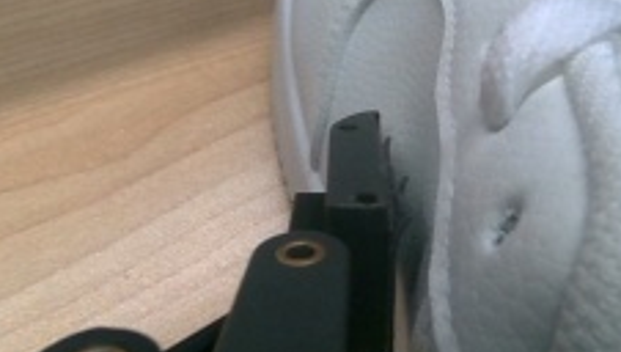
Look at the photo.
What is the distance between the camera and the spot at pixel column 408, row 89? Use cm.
approx. 9.8 centimeters
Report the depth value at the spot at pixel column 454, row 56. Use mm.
approx. 87 millimeters
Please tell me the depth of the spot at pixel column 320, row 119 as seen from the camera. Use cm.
approx. 12.2 centimeters
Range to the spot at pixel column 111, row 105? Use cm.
approx. 16.5 centimeters
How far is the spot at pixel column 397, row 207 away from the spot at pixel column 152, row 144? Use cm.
approx. 8.8 centimeters
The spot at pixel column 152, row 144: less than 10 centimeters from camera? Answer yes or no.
no
